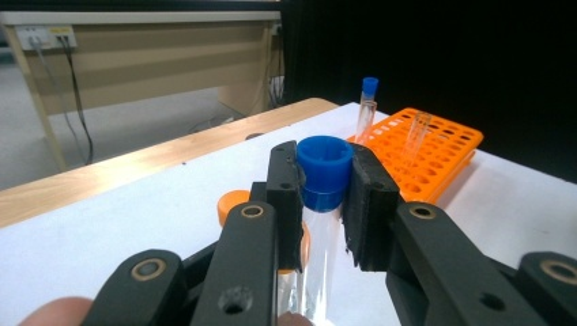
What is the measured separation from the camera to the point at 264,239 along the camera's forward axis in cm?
6.3

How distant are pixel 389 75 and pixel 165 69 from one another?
1068mm

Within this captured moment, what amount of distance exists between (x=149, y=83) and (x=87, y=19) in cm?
35.6

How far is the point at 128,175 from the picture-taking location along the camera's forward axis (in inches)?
15.40

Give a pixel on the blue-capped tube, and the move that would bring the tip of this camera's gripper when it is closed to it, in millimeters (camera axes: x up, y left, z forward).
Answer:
(325, 169), offset (0, -2, -19)

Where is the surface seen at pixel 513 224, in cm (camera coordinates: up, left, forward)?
(-7.1, -26.1, 33.8)

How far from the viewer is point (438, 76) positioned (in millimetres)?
1052

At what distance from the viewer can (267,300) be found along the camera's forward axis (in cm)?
4.8

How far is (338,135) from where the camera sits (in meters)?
0.501

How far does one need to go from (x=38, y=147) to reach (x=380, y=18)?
6.007 feet

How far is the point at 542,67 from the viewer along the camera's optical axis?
82.8cm

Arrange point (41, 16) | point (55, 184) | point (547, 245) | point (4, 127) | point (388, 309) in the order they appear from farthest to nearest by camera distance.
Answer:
point (4, 127), point (41, 16), point (55, 184), point (547, 245), point (388, 309)

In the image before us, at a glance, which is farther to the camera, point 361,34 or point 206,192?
point 361,34

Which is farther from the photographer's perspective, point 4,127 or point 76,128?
point 4,127

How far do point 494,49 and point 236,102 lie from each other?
1.530 metres

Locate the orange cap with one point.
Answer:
(232, 204)

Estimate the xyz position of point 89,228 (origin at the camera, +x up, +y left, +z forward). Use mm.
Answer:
(-64, 193, 283)

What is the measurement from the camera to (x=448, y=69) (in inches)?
40.27

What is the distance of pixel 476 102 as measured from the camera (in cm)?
97.8
